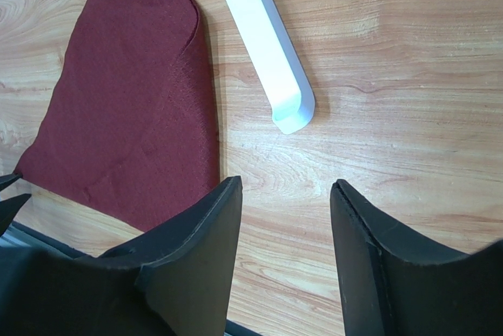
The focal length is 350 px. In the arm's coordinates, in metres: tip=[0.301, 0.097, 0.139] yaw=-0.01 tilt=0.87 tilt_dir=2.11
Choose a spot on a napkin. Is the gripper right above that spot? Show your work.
Napkin: pixel (131, 104)
Spot straight below the gripper: (376, 141)
Gap right in the image ≈ -0.285 m
Gap up in the image ≈ 0.020 m
Image right, in the arm's axes = (cos(yaw), sin(yaw)) = (cos(-0.01), sin(-0.01)) = (1.000, -0.010)
Image up, in the arm's axes = (-sin(yaw), cos(yaw)) = (0.010, 1.000)
Move = gap right · image right + gap up · image up = -0.285 · (1.000, -0.010) + 0.020 · (0.010, 1.000) = (-0.285, 0.023) m
Target = tip + move = (0.301, 0.097) + (-0.285, 0.023) = (0.016, 0.120) m
Length of the move = √((-0.285)² + 0.023²) = 0.286 m
Lined up (within 0.02 m)? 0.286 ≥ 0.02, so no
